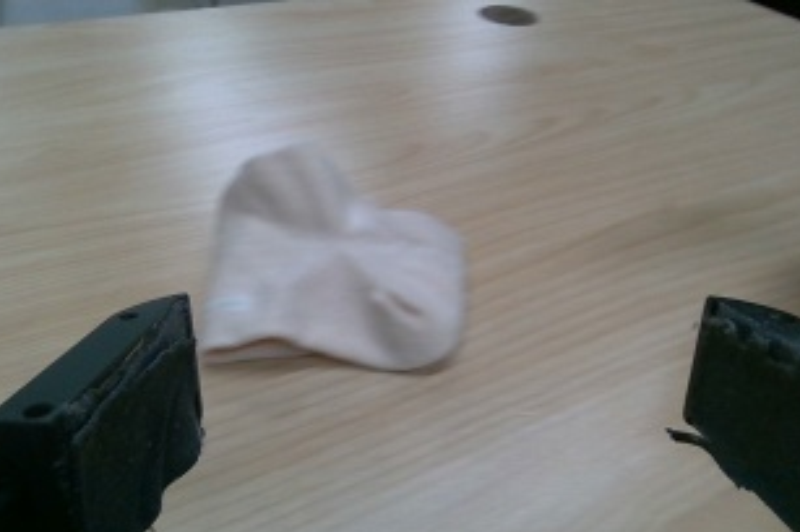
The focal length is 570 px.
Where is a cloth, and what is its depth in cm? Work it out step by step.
Position in the image: (337, 285)
Edges: (213, 252), (461, 263)
Apparent size = √((461 - 213)² + (263 - 252)²) = 248 px
Real size ≈ 9.4 cm
Depth = focal length × real size / apparent size = 570 × 9.4 / 248 = 21.6 cm
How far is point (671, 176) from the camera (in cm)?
29.7
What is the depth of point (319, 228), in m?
0.210
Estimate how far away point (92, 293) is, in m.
0.212
